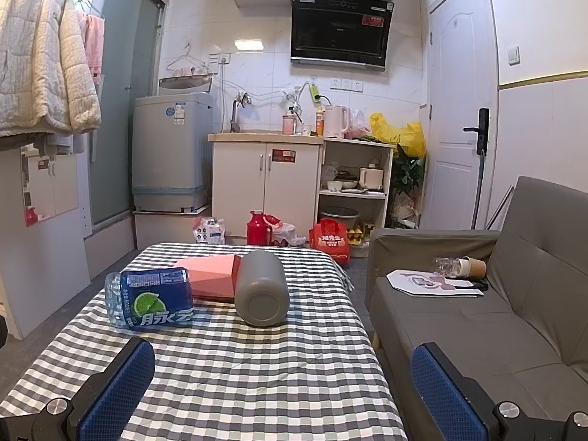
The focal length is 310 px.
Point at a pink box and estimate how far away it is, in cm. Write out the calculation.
Position in the image: (211, 274)
Opposite edges: (207, 256), (207, 298)
Size in the image = 298 − 256 = 42 px
Physical size ≈ 6.1 cm
Distance = focal length × physical size ÷ size in the image = 310 × 6.1 ÷ 42 = 45.0 cm
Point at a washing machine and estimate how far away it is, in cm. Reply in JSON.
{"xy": [172, 123], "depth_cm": 177.3}
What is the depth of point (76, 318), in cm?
35.4
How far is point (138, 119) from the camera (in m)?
1.774
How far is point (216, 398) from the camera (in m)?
0.264
